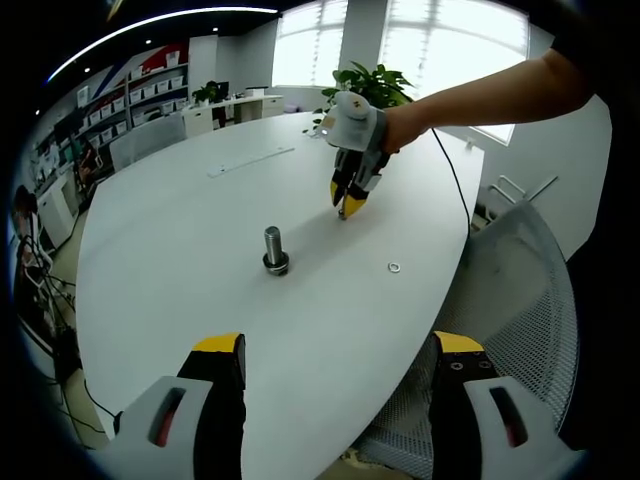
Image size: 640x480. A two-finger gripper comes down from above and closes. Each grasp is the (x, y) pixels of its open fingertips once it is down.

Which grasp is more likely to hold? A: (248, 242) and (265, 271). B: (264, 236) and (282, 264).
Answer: B

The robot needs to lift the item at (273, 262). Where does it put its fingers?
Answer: [[254, 243], [293, 259]]

